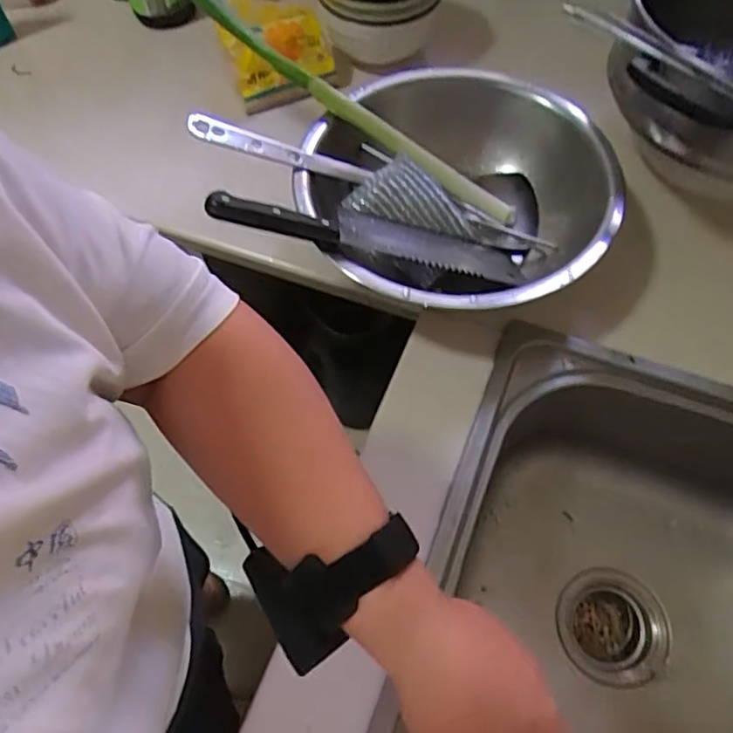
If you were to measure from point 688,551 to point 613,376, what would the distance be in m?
0.235

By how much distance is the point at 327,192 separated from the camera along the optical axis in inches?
23.12

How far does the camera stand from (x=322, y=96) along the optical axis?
1.964 ft

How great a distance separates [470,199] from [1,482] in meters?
0.504

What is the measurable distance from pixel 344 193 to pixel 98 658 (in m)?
0.465

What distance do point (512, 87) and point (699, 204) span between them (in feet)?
0.760

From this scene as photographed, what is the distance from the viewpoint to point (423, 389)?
555mm

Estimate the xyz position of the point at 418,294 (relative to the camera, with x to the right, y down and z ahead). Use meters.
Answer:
(0.043, -0.060, 0.493)

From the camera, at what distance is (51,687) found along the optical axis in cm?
20.2

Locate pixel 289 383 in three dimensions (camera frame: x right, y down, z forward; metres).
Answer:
(-0.040, 0.009, 0.306)

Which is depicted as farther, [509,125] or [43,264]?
[509,125]

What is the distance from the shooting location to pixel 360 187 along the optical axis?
0.573m

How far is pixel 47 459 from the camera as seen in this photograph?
0.203m

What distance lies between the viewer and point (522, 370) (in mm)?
546

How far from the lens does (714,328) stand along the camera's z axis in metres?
0.727

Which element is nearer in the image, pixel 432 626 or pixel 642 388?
pixel 432 626

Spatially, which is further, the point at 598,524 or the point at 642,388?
the point at 598,524

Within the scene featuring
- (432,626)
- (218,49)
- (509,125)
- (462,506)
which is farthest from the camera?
(218,49)

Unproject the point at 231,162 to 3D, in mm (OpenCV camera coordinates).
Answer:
(-221, -335, 975)

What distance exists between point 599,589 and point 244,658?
0.711m

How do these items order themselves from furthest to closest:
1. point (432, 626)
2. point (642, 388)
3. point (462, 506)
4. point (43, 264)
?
point (642, 388), point (462, 506), point (432, 626), point (43, 264)

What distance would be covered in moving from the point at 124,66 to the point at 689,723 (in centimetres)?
111.2

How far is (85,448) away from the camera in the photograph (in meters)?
0.219
